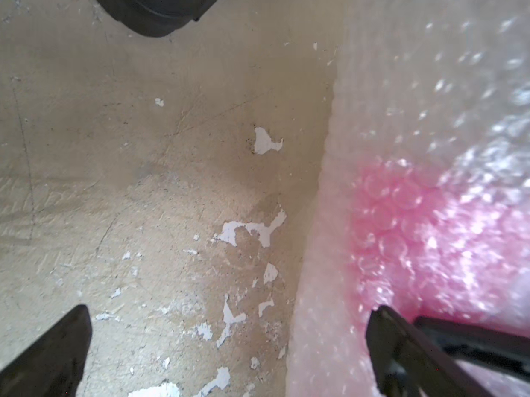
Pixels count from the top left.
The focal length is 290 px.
forward distance from fingertips along the gripper's axis to the bubble wrap at (x=460, y=252): 2.2 cm
the bubble wrap at (x=460, y=252) sideways correction: right 8.9 cm
wrist cam up-down from the gripper's centerline to the bubble wrap at (x=460, y=252): up 0.8 cm
